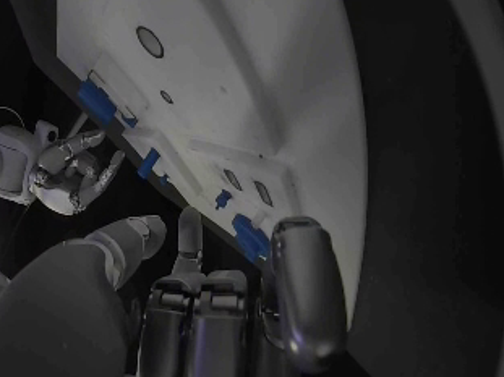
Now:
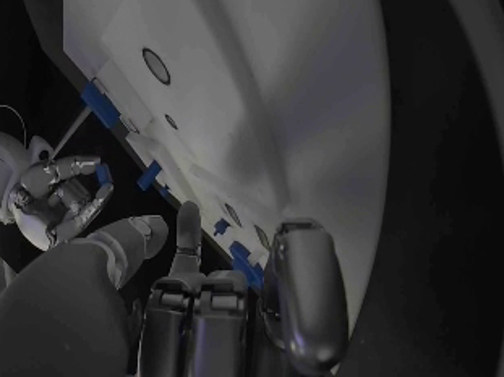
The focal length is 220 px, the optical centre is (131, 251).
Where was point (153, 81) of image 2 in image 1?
[147, 59]
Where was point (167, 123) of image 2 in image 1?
[163, 101]
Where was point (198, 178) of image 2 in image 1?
[196, 152]
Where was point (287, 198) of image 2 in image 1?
[280, 143]
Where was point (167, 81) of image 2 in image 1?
[161, 55]
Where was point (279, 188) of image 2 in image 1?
[272, 133]
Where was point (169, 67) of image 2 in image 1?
[162, 40]
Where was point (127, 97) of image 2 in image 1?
[122, 86]
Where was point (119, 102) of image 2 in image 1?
[115, 92]
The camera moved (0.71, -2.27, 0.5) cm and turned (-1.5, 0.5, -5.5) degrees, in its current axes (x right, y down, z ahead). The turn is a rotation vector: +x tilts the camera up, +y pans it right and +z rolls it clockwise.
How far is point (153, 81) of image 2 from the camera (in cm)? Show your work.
Match in image 1: (147, 59)
Lens distortion: too large to triangulate
Depth by eye ≈ 13.0 cm
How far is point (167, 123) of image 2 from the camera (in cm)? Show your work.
Match in image 1: (163, 101)
Lens distortion: too large to triangulate
Depth by eye ≈ 16.7 cm
